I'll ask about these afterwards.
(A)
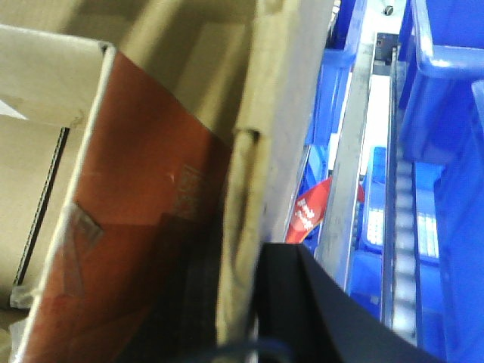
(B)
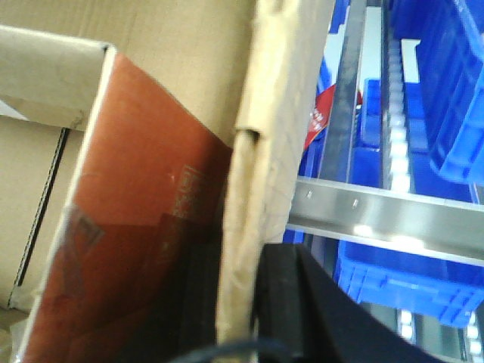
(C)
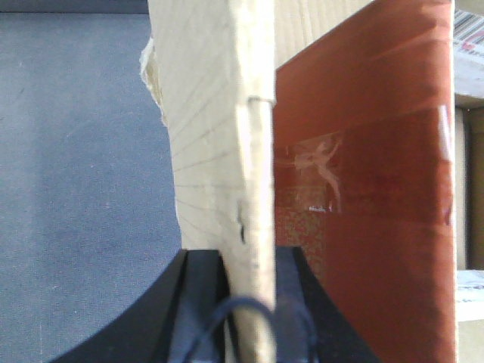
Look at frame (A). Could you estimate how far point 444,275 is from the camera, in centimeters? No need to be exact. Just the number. 42
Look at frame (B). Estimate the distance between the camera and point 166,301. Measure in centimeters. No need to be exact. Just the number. 9
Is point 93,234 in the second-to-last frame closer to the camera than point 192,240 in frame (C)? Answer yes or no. yes
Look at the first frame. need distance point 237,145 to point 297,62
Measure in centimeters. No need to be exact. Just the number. 4
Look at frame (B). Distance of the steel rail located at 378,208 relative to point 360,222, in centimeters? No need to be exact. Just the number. 3
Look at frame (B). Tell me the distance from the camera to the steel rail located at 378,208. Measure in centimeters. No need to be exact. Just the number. 47
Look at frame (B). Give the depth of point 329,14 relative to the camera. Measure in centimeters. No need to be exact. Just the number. 26
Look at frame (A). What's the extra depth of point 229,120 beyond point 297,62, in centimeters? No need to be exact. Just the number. 17
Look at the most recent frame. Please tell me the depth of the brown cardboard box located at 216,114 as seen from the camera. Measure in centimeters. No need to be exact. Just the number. 10
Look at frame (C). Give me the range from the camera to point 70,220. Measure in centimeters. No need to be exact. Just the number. 52
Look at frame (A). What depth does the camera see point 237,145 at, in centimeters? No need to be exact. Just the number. 8
